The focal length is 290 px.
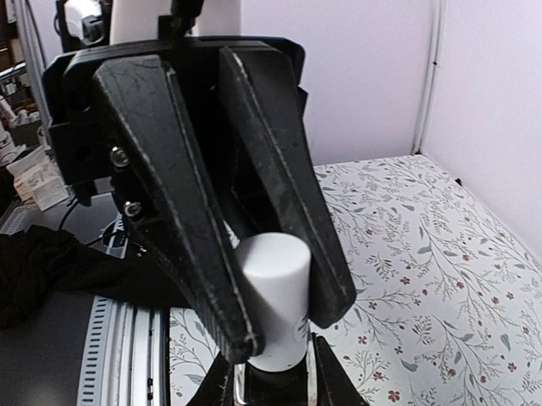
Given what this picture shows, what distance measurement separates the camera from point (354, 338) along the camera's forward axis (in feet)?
1.17

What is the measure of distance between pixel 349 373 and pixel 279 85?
364 mm

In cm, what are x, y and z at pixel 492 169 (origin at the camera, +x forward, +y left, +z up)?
(55.1, -53.0, 7.6)

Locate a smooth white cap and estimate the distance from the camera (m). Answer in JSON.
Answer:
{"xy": [273, 288], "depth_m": 0.051}

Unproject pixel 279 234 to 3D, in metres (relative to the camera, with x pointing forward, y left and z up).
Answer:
(0.059, -0.002, -0.007)

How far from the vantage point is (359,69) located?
26.16 inches

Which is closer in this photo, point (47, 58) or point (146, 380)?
point (146, 380)

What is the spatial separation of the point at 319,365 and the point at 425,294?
42.4 centimetres

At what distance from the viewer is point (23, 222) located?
0.58 meters

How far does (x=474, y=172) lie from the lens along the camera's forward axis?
0.61 metres

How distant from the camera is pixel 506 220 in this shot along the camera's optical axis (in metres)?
0.52

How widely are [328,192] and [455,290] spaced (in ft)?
1.13

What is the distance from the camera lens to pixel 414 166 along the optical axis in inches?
28.63

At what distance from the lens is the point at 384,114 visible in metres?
0.76

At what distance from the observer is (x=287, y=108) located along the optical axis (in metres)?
0.07

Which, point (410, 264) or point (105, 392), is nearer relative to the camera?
point (105, 392)

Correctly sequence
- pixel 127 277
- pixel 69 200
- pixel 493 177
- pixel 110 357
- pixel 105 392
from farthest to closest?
1. pixel 69 200
2. pixel 493 177
3. pixel 127 277
4. pixel 110 357
5. pixel 105 392

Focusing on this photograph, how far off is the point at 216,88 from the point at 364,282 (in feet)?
1.39
